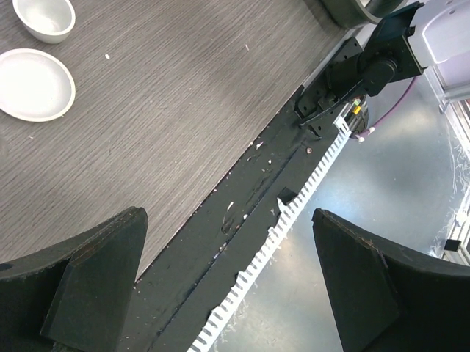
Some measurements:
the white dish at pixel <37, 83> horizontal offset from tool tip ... 7.0 in to the left
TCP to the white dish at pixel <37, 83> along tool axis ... 6.1 in
